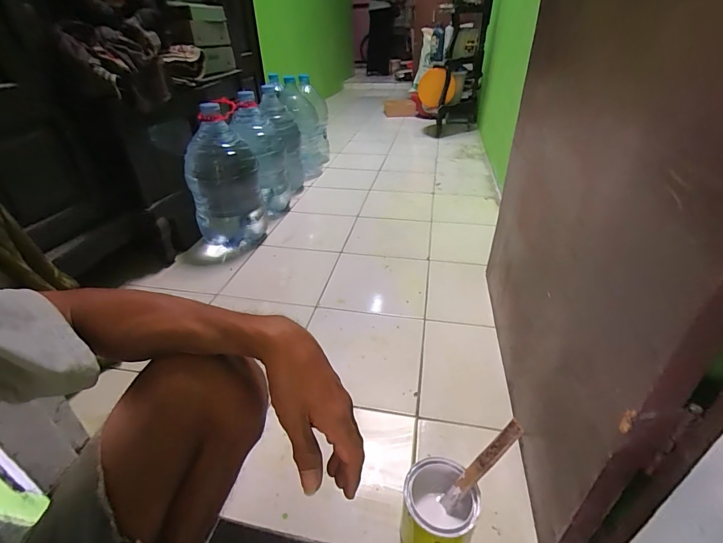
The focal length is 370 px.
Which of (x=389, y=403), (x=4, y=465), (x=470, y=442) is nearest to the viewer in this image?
(x=4, y=465)

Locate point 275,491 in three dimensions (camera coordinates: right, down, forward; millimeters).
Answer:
(-149, 381, 634)

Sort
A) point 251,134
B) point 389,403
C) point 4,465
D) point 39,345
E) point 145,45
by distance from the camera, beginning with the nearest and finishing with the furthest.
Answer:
point 39,345
point 4,465
point 389,403
point 145,45
point 251,134

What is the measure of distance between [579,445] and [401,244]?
0.949 meters

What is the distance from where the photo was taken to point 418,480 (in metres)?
0.569

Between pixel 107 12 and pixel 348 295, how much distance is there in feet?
3.615

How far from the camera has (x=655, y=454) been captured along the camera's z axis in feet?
1.171

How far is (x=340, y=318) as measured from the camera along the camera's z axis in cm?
101.7

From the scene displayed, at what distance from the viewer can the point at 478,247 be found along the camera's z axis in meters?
1.384

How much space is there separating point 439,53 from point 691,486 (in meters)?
2.661

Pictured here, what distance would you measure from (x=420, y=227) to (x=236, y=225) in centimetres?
70.8

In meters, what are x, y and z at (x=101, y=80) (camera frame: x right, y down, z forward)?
(-0.720, -0.526, 1.011)

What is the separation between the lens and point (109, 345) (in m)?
0.351

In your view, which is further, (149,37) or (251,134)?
(251,134)

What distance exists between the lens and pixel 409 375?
2.754 feet

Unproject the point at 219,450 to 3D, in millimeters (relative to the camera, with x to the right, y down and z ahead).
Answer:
(-135, 169, 346)

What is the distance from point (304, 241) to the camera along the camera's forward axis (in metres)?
1.638

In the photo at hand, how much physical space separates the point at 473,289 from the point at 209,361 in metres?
0.954

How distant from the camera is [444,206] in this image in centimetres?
161.5

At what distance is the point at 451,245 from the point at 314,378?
1.201 metres

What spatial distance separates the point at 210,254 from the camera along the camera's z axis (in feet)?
4.462

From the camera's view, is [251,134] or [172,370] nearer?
[172,370]

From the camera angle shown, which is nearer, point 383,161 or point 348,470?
point 348,470
